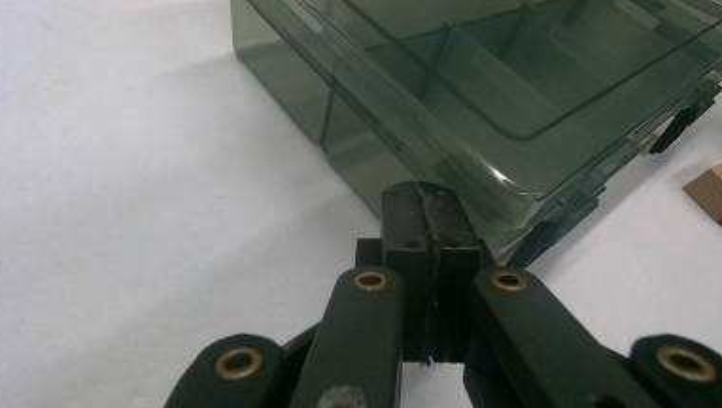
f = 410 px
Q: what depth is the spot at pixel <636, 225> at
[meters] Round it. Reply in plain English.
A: Along the camera's viewing axis, the spot at pixel <636, 225> is 0.16 m out.
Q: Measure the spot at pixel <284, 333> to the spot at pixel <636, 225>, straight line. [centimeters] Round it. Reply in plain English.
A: Going straight from the spot at pixel <284, 333> to the spot at pixel <636, 225> covers 15 cm.
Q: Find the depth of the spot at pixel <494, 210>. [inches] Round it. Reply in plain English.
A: The spot at pixel <494, 210> appears at a camera distance of 4 in.
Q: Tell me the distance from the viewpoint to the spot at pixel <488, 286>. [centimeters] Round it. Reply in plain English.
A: Measured from the camera, the spot at pixel <488, 286> is 7 cm away.
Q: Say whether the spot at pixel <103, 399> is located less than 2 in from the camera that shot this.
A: no
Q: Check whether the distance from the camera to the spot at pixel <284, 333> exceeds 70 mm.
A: yes
